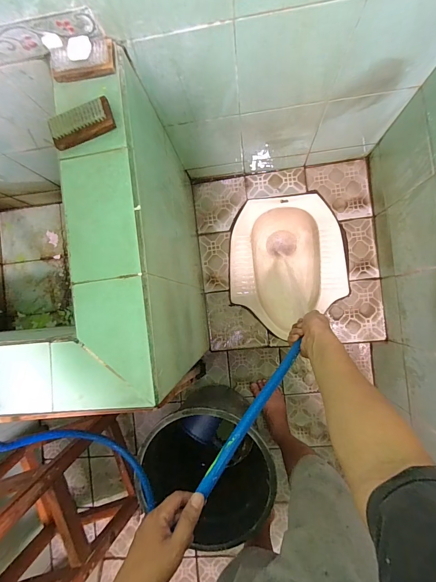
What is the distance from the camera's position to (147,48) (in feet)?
1.73

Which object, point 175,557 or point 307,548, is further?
point 307,548

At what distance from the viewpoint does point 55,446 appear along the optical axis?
1.34 metres

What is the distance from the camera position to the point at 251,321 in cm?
107.1

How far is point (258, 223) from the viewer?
107.8 centimetres

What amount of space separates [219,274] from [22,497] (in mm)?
808

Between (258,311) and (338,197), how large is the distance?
0.47 metres

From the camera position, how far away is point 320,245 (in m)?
1.04

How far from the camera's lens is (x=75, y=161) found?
494 millimetres

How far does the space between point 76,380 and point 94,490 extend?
113.6 centimetres

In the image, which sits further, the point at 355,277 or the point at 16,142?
the point at 355,277

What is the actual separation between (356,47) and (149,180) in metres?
0.46

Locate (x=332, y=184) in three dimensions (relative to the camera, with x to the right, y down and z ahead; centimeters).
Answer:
(39.2, -36.3, 106.0)

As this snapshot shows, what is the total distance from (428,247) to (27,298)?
1313 millimetres

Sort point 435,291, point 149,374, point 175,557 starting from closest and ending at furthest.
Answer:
point 175,557 → point 149,374 → point 435,291

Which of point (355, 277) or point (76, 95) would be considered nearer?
point (76, 95)

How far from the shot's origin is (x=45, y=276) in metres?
1.20

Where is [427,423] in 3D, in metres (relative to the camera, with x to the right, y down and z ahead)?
(0.542, 0.343, 0.804)

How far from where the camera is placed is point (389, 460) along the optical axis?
32.8 cm

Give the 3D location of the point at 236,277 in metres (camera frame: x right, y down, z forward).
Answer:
(0.063, -0.045, 1.075)

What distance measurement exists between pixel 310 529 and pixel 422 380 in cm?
48.7

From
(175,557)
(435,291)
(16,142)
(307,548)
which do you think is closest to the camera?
(175,557)

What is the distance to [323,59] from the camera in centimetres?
59.9
